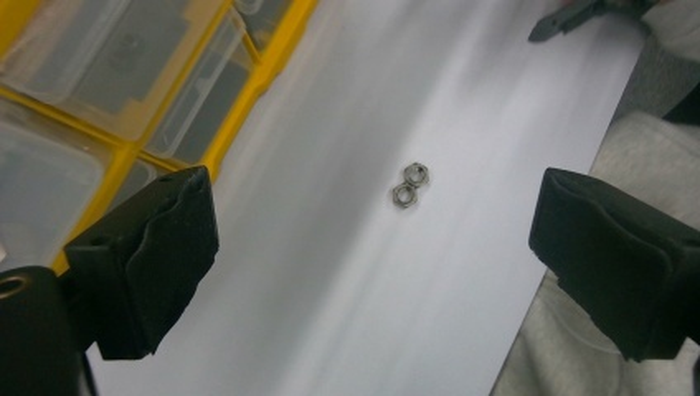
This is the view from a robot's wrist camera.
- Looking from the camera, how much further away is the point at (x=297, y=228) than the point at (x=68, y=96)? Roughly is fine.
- 16 cm
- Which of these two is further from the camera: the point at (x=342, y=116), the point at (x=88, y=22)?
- The point at (x=342, y=116)
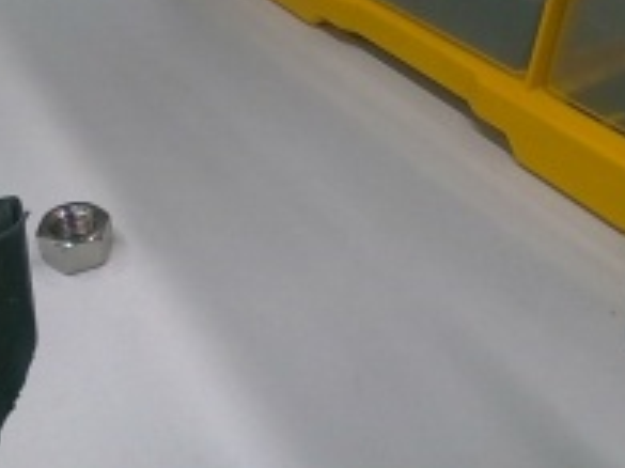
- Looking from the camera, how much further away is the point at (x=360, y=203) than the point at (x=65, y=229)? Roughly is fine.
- 3 cm
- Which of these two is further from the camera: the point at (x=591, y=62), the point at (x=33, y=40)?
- The point at (x=33, y=40)
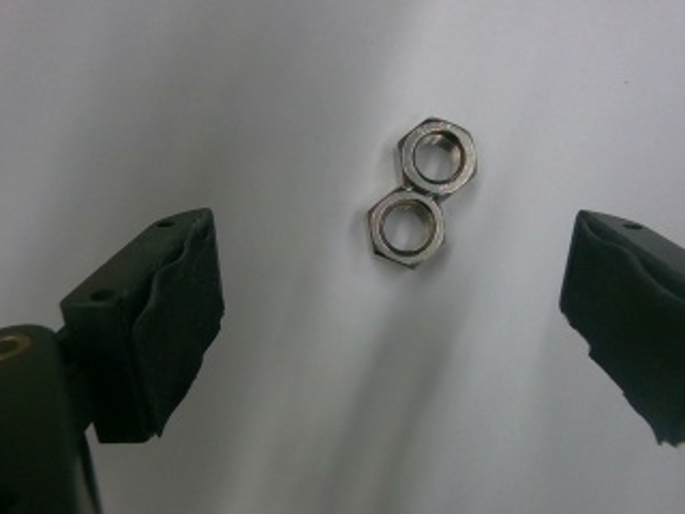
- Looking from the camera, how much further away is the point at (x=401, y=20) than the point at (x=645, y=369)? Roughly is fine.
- 6 cm
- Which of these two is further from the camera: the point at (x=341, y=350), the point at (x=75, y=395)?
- The point at (x=341, y=350)
